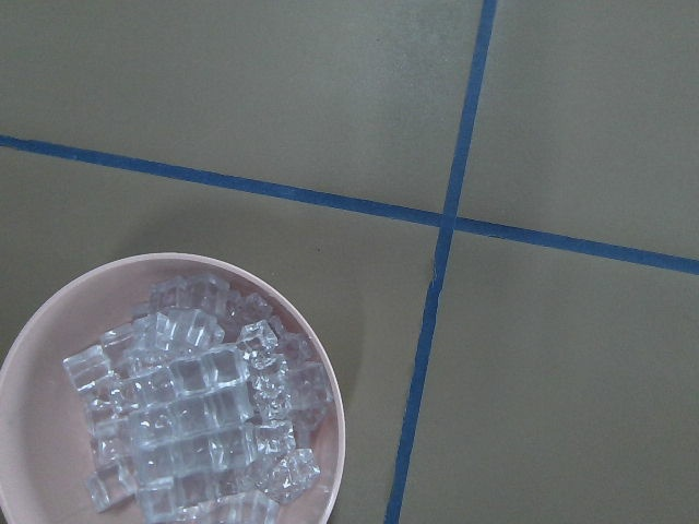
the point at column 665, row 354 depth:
0.36 m
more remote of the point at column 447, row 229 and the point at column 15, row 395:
the point at column 447, row 229
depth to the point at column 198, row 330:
0.31 m
